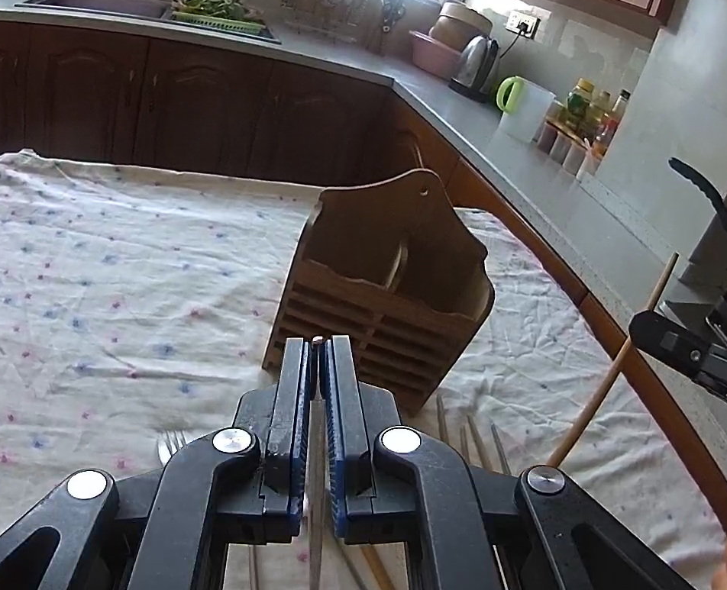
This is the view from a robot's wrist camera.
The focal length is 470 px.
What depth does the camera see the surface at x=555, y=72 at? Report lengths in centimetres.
140.2
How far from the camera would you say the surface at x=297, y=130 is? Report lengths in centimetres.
133.2
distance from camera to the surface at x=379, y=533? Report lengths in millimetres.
72
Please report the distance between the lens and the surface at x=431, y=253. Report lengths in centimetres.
37.9
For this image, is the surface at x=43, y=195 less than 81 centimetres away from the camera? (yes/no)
Yes.
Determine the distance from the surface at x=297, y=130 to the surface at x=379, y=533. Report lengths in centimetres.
137.9
